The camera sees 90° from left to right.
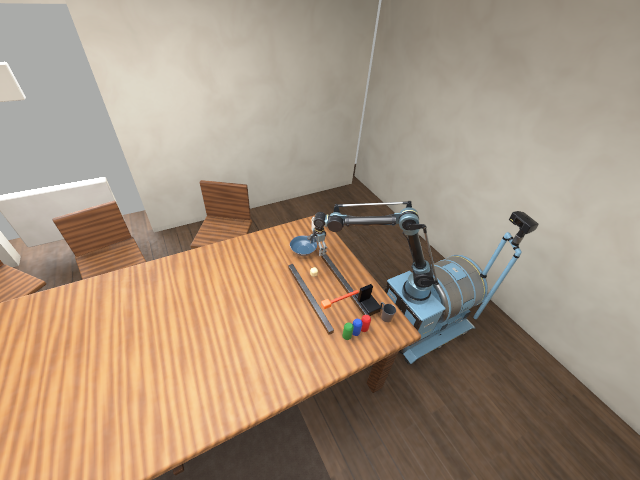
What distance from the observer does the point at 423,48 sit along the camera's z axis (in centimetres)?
300.6

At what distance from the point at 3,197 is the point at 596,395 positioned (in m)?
5.066

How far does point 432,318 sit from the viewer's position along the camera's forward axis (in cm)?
225.7

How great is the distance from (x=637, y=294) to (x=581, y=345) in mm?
617

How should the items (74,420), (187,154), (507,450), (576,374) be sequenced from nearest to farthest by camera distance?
(74,420) → (507,450) → (576,374) → (187,154)

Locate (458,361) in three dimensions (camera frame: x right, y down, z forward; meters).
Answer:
(1.137, 0.998, 2.623)

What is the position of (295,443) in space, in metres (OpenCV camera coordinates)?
(-0.162, 1.346, 2.113)

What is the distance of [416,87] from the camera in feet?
10.531

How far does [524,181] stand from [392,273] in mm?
1419

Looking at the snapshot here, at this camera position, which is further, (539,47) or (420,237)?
(420,237)

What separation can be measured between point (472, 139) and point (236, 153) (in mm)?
2318

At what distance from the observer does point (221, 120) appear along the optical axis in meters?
3.128

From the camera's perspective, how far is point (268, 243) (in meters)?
2.403

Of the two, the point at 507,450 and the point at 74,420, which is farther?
the point at 507,450

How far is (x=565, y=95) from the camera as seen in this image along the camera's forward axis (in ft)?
6.946

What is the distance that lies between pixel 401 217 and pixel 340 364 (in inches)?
35.41

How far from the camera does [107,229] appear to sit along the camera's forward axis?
2592 mm

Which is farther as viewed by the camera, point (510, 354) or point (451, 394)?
point (510, 354)

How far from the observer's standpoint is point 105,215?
8.268 ft

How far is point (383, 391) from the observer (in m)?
2.405

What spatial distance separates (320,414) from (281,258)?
1.137 metres

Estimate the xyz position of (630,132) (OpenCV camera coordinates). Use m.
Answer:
(1.831, -0.634, 1.883)

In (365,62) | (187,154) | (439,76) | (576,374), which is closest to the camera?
(576,374)
